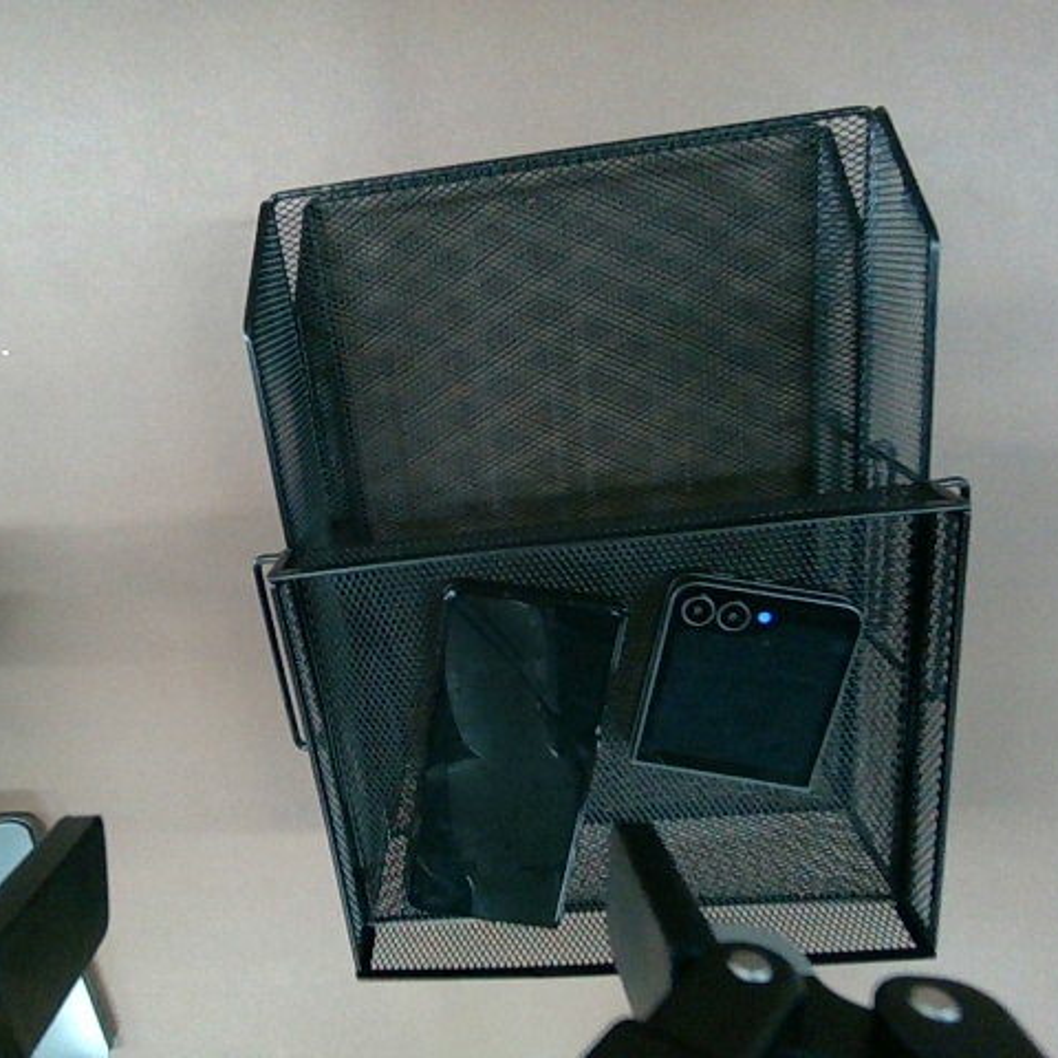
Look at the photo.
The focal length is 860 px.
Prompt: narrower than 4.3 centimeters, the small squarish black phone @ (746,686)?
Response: No

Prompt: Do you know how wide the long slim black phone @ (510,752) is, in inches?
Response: 2.7 inches

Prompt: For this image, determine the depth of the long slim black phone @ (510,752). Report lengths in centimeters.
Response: 34.9 centimeters

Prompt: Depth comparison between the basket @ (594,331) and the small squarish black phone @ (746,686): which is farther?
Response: The basket

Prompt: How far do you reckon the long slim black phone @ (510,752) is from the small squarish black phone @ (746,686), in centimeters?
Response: 9.6 centimeters

